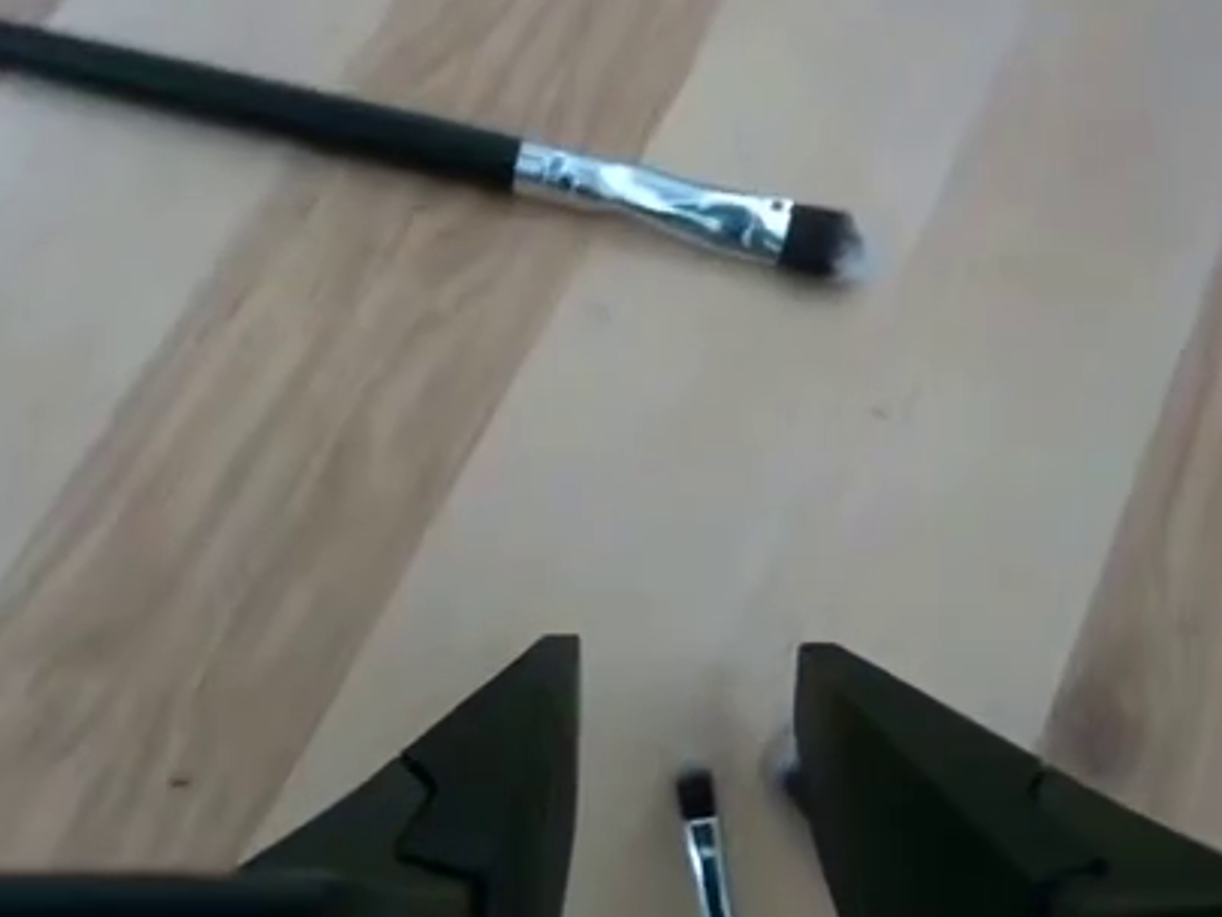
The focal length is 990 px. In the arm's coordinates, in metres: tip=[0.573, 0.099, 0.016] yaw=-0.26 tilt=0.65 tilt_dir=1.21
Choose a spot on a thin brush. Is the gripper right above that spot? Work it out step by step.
Thin brush: at (707, 882)
Going straight down, the gripper lands at: (664, 698)
Offset right in the image ≈ 0.006 m
Offset up in the image ≈ -0.023 m
Image right, in the arm's axes = (cos(yaw), sin(yaw)) = (cos(-0.26), sin(-0.26)) = (0.966, -0.257)
Image up, in the arm's axes = (-sin(yaw), cos(yaw)) = (0.257, 0.966)
Move = offset right · image right + offset up · image up = 0.006 · (0.966, -0.257) + (-0.023) · (0.257, 0.966) = (0.000, -0.024) m
Goal = tip + move = (0.573, 0.099) + (0.000, -0.024) = (0.573, 0.075) m
Length of the move = √(0.000² + (-0.024)²) = 0.024 m
Lined up (within 0.02 m)? 0.024 ≥ 0.02, so no
